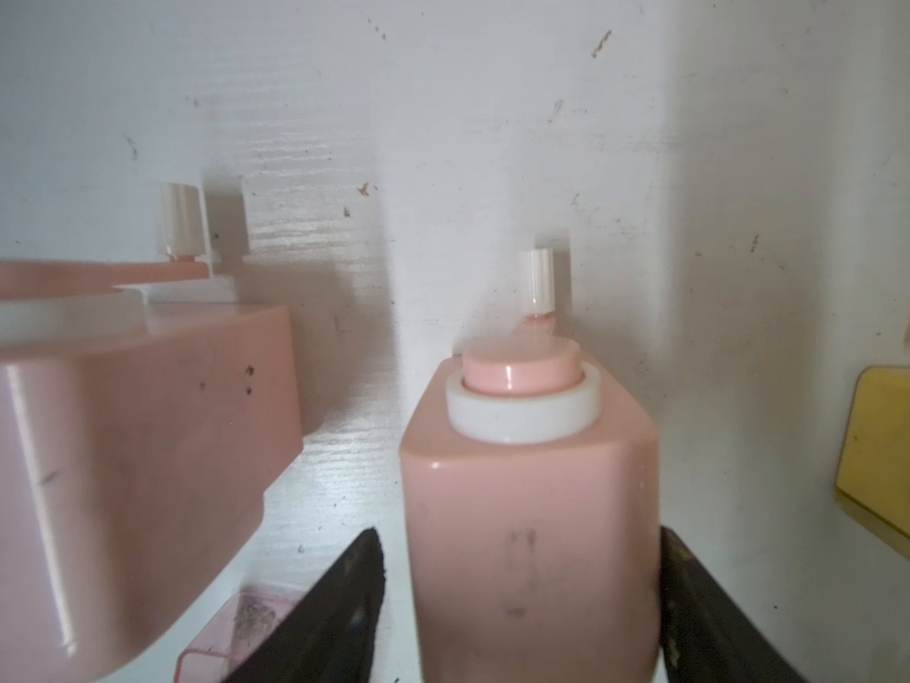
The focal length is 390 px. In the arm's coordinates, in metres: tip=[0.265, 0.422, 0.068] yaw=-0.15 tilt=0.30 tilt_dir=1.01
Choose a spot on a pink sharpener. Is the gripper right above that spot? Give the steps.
Pink sharpener: pixel (527, 506)
Where the gripper would land: (513, 559)
Gap right in the picture ≈ 0.000 m
Gap up in the picture ≈ 0.026 m
Picture right, in the arm's axes = (cos(yaw), sin(yaw)) = (cos(-0.15), sin(-0.15)) = (0.989, -0.149)
Picture up, in the arm's axes = (-sin(yaw), cos(yaw)) = (0.149, 0.989)
Move = gap right × picture right + gap up × picture up = 0.000 × (0.989, -0.149) + 0.026 × (0.149, 0.989) = (0.004, 0.026) m
Target = tip + move = (0.265, 0.422) + (0.004, 0.026) = (0.269, 0.448) m
Length of the move = √(0.004² + 0.026²) = 0.026 m
Lined up (within 0.02 m)? 0.026 ≥ 0.02, so no
